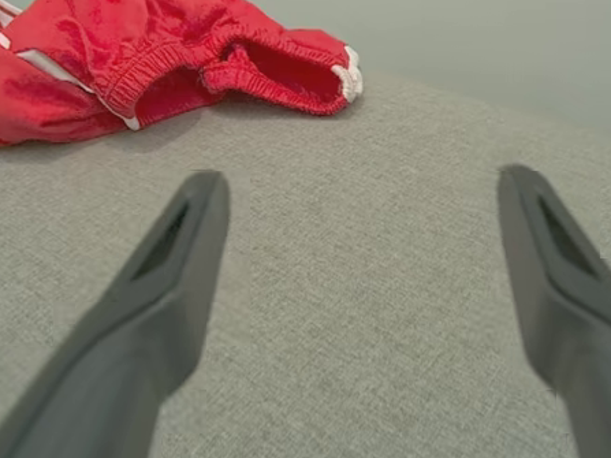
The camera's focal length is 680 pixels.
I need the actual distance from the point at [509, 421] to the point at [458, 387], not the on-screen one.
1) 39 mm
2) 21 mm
2)
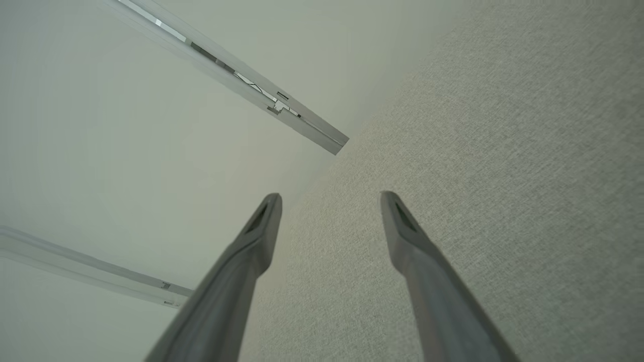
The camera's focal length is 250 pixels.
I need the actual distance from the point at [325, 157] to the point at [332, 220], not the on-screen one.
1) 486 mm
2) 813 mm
1)
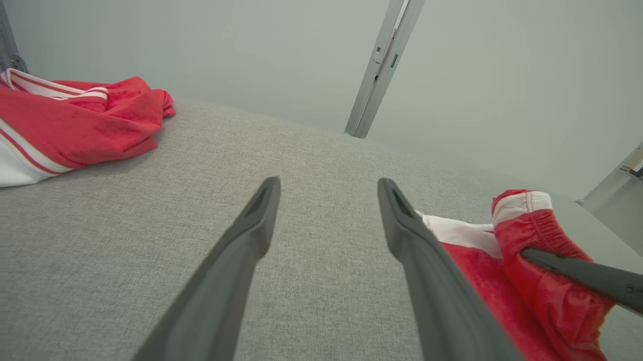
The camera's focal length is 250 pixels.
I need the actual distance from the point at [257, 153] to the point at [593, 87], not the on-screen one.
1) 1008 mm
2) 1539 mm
1)
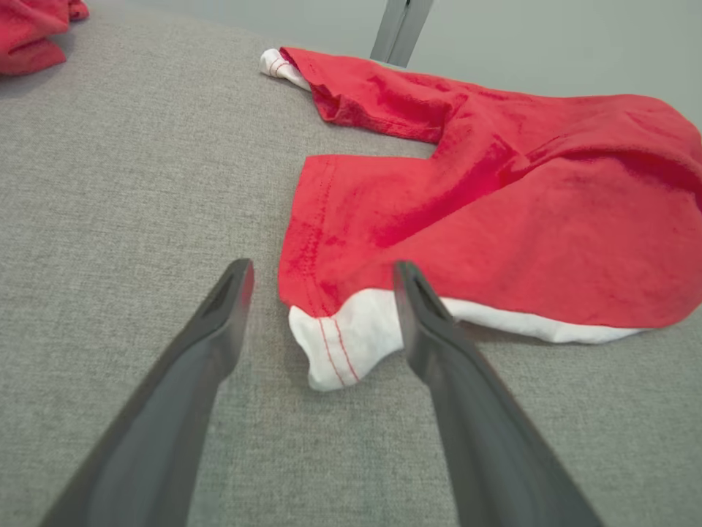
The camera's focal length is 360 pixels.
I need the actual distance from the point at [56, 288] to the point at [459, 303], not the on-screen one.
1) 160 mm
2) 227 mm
1)
